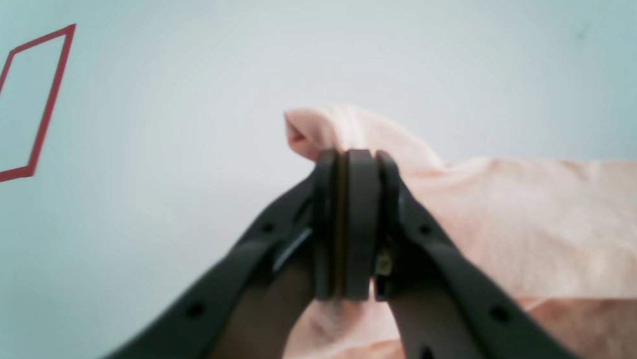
Q1. Give me the depth of point column 101, row 82. Give it in m. A rough figure will do.
A1. Along the camera's viewing axis, point column 101, row 82 is 0.35 m out.

Q2. What distance is point column 184, row 182 from the camera at, in m? A rough figure will do.
A2. The camera's distance to point column 184, row 182 comes out to 0.26 m.

Q3. Estimate how far from the lens point column 74, row 243 is. Give it in m. A rough figure will do.
A3. In this image, the depth of point column 74, row 243 is roughly 0.27 m.

